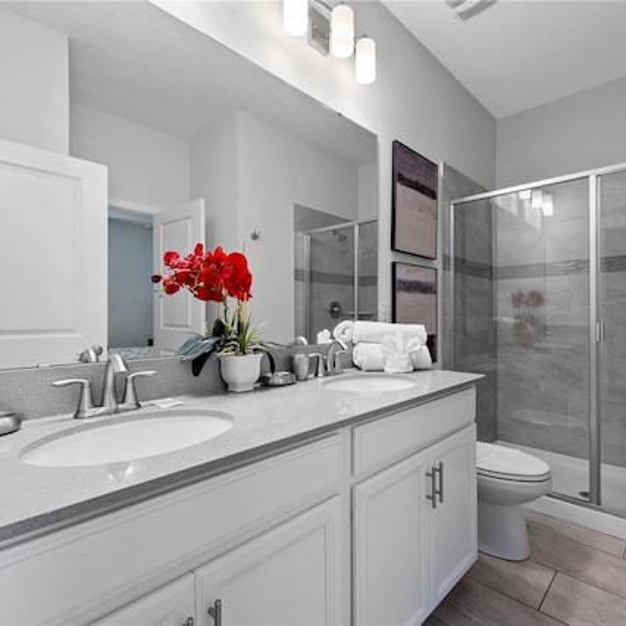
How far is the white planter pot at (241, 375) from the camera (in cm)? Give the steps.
Edges: (219, 372), (260, 372)
Actual size ≈ 13.0 cm
Size in the image = 260 - 219 = 41 px
Focal length ≈ 390 px
Depth = focal length * actual size / size in the image = 390 * 13.0 / 41 = 123.7 cm
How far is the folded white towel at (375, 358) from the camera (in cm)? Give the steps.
Edges: (352, 357), (431, 357)
Actual size ≈ 35.3 cm
Size in the image = 431 - 352 = 79 px
Depth = focal length * actual size / size in the image = 390 * 35.3 / 79 = 174.3 cm
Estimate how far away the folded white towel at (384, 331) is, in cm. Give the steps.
Edges: (350, 332), (427, 331)
Actual size ≈ 34.7 cm
Size in the image = sqrt((427 - 350)^2 + (332 - 331)^2) = 77 px
Depth = focal length * actual size / size in the image = 390 * 34.7 / 77 = 175.8 cm
